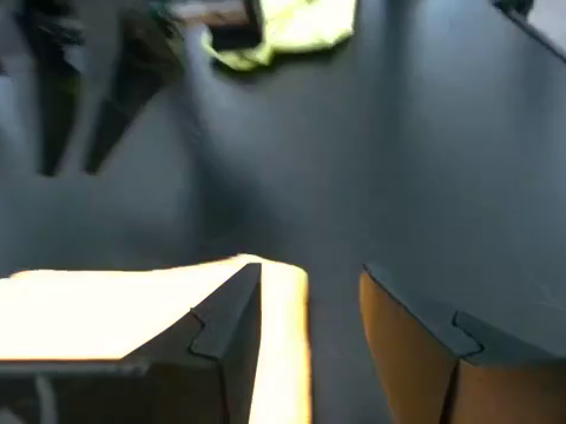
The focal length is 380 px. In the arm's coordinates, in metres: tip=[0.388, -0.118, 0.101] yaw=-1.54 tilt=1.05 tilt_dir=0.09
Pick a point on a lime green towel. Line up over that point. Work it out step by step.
Lime green towel: pixel (307, 25)
Spot straight below the gripper: (323, 383)
Error right in the image ≈ 0.011 m (measured in the arm's xy plane; from this camera angle, the point appears left of the landing spot)
Error up in the image ≈ 0.307 m
Image right, in the arm's axes = (cos(yaw), sin(yaw)) = (cos(-1.54), sin(-1.54)) = (0.031, -1.000)
Image up, in the arm's axes = (-sin(yaw), cos(yaw)) = (1.000, 0.031)
Move = error right × image right + error up × image up = 0.011 × (0.031, -1.000) + 0.307 × (1.000, 0.031) = (0.307, -0.001) m
Goal = tip + move = (0.388, -0.118) + (0.307, -0.001) = (0.695, -0.119) m
Length of the move = √(0.307² + (-0.001)²) = 0.307 m
Lined up before the move (within 0.02 m)? 0.307 ≥ 0.02, so no
